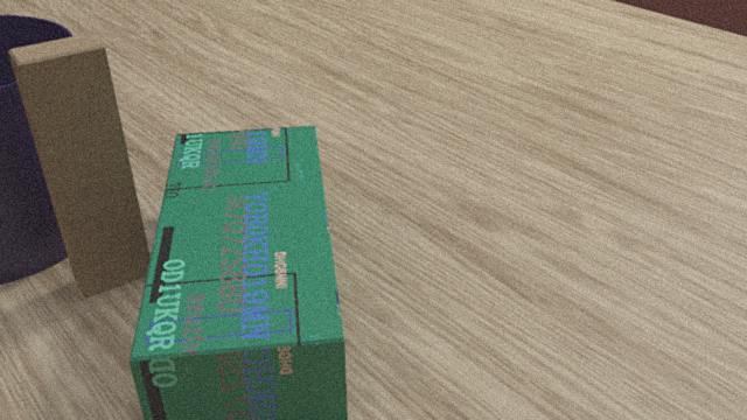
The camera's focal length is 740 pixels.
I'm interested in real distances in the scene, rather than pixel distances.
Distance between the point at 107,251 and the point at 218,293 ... 7.0 centimetres
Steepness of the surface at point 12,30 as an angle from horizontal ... 90 degrees
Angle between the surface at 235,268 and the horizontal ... 0 degrees
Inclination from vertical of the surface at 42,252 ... 10 degrees
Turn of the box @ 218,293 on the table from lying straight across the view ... 83 degrees
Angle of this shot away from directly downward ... 57 degrees
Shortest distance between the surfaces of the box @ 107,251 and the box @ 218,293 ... 0.9 centimetres
